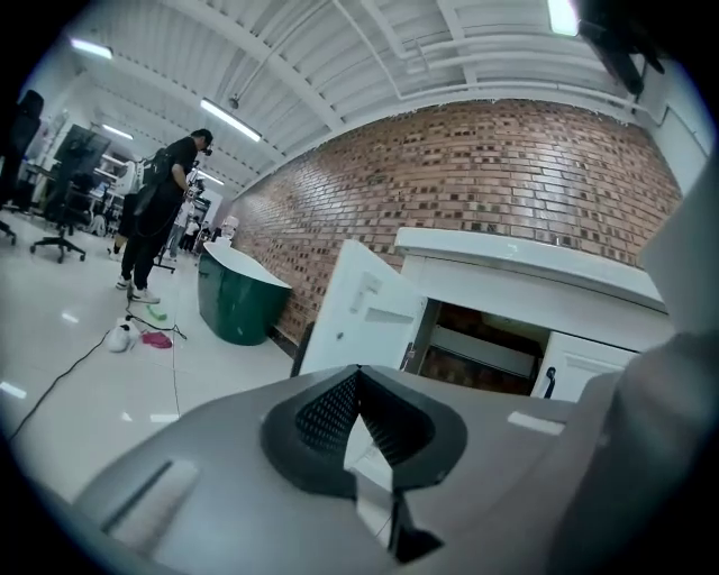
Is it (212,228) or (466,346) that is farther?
(212,228)

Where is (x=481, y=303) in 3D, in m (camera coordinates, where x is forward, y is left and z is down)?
(0.294, -0.240, 0.038)

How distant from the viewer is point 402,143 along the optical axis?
1151 millimetres

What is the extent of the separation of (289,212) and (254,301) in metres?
1.223

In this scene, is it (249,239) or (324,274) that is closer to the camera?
(324,274)

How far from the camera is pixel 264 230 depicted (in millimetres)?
2168

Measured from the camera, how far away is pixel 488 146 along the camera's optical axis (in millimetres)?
757

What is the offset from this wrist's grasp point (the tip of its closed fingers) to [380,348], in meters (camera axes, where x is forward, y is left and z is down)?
(0.119, -0.020, 0.037)

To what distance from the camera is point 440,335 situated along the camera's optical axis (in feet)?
2.304

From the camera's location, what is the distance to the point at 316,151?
6.559 ft

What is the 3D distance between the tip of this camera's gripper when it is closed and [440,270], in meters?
0.309

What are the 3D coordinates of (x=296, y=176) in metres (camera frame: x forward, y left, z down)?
(2.094, 0.909, -1.534)

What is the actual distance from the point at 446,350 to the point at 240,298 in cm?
132.5

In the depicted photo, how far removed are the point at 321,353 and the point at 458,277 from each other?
0.318 metres

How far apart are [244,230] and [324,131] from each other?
7.407ft

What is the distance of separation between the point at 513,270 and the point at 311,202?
178.3 cm

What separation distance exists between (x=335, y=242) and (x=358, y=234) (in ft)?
0.714

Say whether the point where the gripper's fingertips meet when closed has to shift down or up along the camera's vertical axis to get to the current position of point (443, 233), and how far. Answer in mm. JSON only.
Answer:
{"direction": "up", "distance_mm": 160}

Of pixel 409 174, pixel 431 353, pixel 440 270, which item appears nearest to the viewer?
pixel 440 270

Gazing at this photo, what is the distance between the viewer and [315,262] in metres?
1.346

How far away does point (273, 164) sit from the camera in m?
2.971

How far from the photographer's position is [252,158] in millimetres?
2866

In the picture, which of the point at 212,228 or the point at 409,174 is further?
the point at 212,228

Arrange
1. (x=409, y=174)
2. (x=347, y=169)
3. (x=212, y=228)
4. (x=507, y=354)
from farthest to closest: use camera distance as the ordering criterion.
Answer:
(x=212, y=228)
(x=347, y=169)
(x=409, y=174)
(x=507, y=354)

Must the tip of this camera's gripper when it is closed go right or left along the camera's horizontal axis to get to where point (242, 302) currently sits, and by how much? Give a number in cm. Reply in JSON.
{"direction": "left", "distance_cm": 86.9}

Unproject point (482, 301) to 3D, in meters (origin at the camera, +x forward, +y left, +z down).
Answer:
(0.293, -0.242, 0.034)

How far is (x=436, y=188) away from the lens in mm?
908
